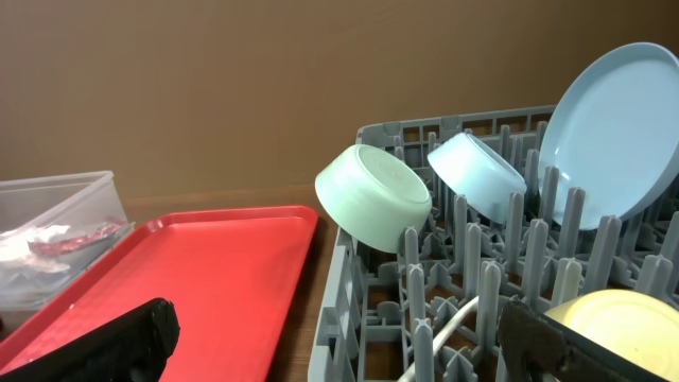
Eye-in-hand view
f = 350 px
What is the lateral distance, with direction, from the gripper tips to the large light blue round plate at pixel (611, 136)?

Right 28.9 centimetres

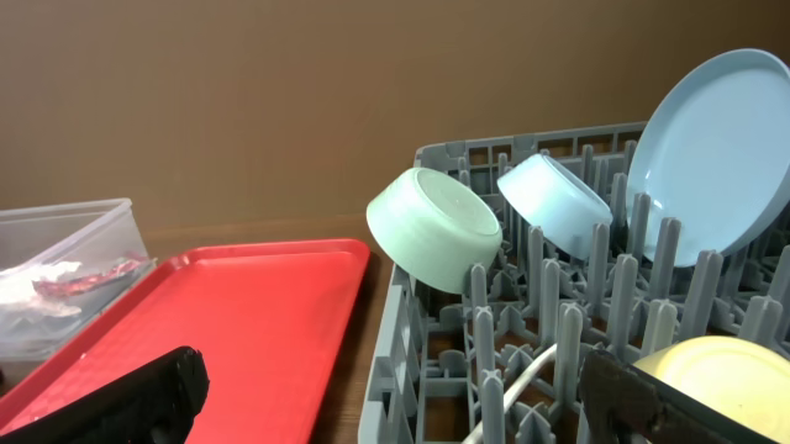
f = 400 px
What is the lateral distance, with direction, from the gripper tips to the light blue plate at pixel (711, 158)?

Right 28.9 centimetres

